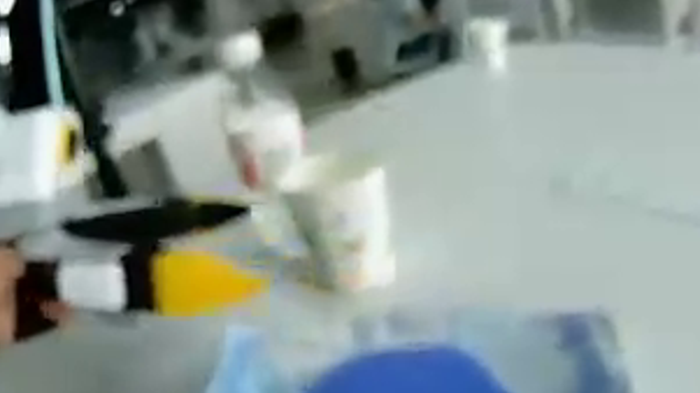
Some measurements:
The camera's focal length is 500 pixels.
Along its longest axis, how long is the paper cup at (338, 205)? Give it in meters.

Taking its longest dimension, the paper cup at (338, 205) measures about 0.094 m.

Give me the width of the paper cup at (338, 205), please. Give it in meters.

To fit around the paper cup at (338, 205), the fingers should spread 0.059 m.

